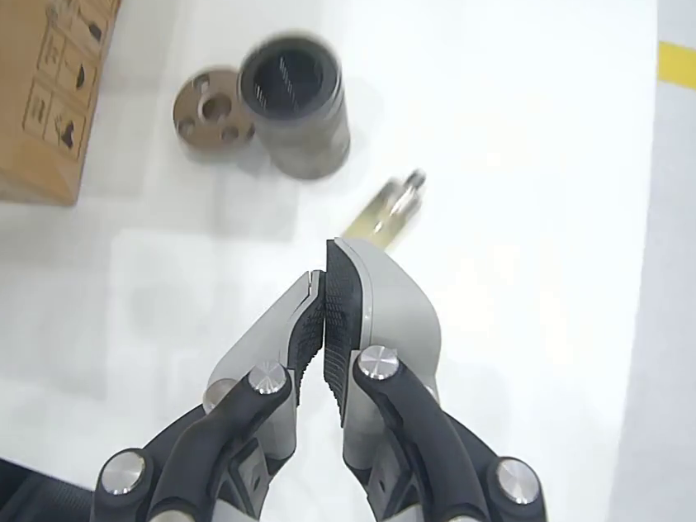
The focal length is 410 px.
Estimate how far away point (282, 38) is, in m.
0.20
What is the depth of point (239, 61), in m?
0.28
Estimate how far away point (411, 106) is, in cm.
26.0
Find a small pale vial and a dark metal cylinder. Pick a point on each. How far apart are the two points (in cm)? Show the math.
Small pale vial: at (390, 205), depth ≈ 23.7 cm
Dark metal cylinder: at (295, 113), depth ≈ 19.2 cm
Gap in the image plane ≈ 6.5 cm
Depth gap = 23.7 - 19.2 = 4.5 cm
Straight-line distance = √(gap in the image plane² + depth gap²) = √(6.5² + 4.5²) = 7.9 cm
